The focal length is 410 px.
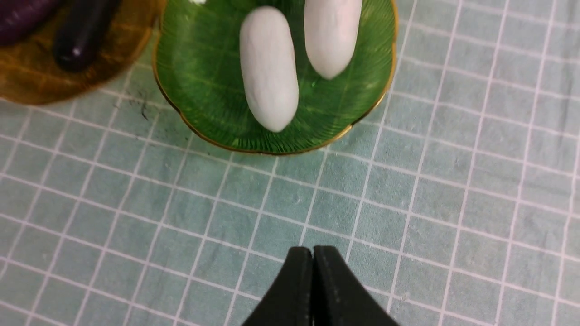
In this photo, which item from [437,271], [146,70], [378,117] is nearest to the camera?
[437,271]

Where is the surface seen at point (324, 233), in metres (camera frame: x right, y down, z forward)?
(0.025, 0.063, 0.410)

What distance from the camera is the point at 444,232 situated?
40.1cm

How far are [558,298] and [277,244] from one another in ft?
0.871

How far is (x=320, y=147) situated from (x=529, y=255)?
0.222 metres

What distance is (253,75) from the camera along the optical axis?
1.316 feet

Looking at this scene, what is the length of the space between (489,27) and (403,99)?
0.413ft

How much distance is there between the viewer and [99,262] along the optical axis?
421 mm

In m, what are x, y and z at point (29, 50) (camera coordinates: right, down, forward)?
(-0.318, -0.142, 0.486)

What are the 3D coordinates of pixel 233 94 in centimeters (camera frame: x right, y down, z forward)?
(-7.2, -8.3, 45.2)

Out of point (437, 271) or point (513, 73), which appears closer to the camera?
point (437, 271)

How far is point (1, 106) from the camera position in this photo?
47.4 centimetres

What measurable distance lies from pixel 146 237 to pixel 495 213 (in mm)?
349

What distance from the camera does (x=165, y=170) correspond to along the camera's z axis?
43.8cm

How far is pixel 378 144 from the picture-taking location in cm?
42.9

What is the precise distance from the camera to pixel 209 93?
45.2 cm

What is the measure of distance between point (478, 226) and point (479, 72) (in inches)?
6.44

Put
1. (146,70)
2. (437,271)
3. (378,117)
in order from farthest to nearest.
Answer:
(146,70), (378,117), (437,271)

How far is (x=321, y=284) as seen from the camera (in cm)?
9.5

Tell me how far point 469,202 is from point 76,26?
453mm

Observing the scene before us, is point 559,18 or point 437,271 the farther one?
point 559,18

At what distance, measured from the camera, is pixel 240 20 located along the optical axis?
1.538 ft

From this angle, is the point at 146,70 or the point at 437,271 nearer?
the point at 437,271
